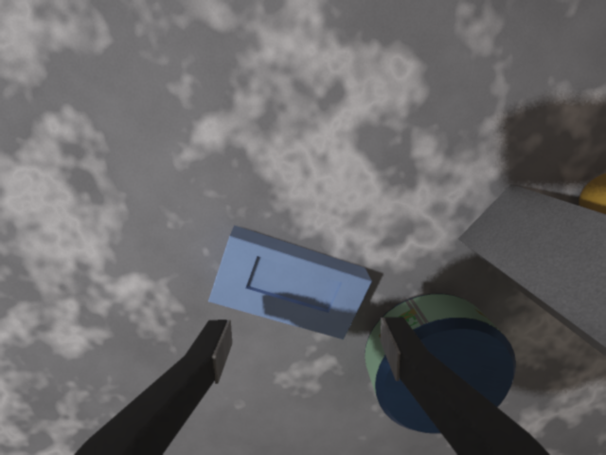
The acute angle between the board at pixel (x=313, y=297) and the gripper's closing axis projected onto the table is 22 degrees.
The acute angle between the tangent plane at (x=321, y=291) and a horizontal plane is 0 degrees.
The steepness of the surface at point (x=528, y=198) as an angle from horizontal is 90 degrees.
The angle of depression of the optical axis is 71 degrees.
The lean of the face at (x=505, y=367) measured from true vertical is 90 degrees.
